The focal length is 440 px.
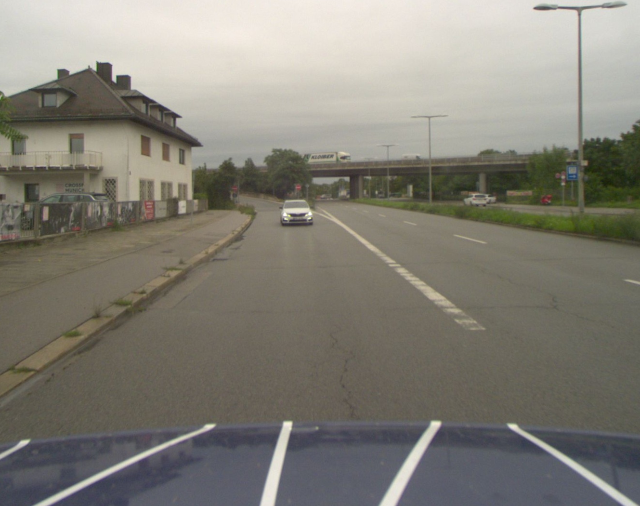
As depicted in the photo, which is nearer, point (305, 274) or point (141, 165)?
point (305, 274)

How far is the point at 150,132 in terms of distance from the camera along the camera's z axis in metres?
30.0

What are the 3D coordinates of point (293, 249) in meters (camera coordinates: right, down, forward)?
(-0.85, -0.13, 13.06)

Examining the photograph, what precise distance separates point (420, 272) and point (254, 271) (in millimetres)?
3804

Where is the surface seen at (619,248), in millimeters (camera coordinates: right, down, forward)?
(7370, -183, 11590)

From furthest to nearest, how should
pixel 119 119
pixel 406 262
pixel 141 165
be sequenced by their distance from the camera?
pixel 141 165, pixel 119 119, pixel 406 262

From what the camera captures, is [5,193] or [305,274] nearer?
[305,274]

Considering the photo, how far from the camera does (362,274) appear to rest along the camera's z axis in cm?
878

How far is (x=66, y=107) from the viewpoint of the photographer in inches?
1054

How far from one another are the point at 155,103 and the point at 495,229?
25.7 meters

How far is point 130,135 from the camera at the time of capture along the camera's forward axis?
26750mm

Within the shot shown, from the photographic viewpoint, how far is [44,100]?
88.5 feet

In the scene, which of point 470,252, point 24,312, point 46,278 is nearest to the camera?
point 24,312

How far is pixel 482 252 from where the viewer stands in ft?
36.7

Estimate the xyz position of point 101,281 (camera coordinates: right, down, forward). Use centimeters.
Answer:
(-427, 53, 830)

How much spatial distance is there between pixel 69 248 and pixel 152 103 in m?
22.0

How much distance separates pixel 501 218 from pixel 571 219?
4923mm

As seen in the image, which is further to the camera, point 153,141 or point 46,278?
point 153,141

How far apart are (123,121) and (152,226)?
32.0 ft

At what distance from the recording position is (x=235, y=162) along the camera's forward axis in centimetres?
5948

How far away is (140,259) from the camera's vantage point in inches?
429

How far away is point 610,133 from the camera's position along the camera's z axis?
52912 mm

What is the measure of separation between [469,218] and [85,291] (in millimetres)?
20163
